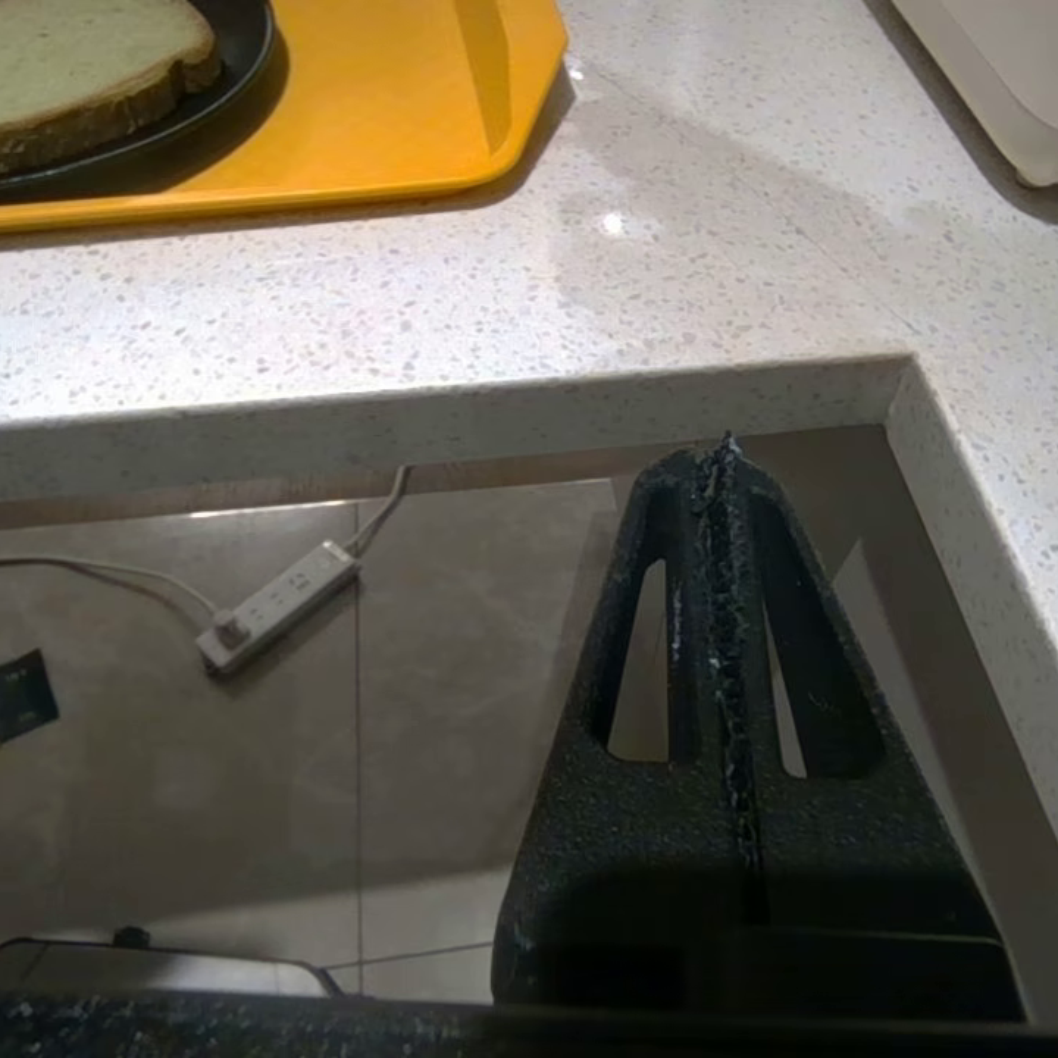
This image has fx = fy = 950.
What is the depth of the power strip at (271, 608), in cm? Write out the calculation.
Real size ≈ 21.7 cm
Endpoints: (205, 660), (346, 550)
Size in pixels = √((346 − 205)² + (660 − 550)²) = 179 px
Distance from the camera = focal length × real size / size in pixels = 950 × 21.7 / 179 = 115.2 cm
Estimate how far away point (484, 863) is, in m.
1.03
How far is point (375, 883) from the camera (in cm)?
101.3
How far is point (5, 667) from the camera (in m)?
1.14
